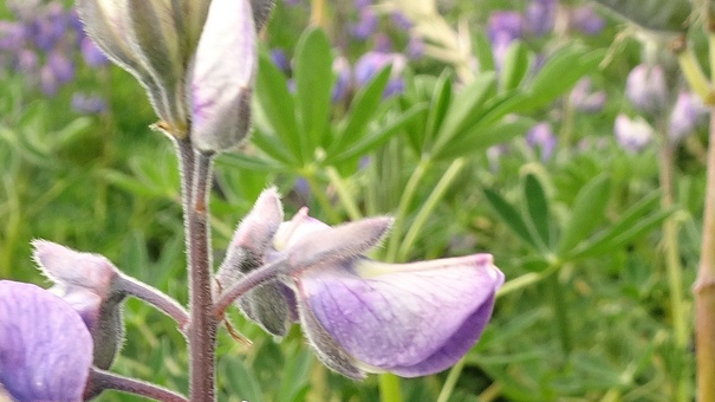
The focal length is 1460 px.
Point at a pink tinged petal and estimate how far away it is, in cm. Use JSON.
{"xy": [398, 313], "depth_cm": 11.9}
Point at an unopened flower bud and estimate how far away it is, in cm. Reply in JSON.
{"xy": [223, 67], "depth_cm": 11.6}
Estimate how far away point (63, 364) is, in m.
0.12
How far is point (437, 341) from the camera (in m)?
0.12
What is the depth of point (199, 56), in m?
0.12
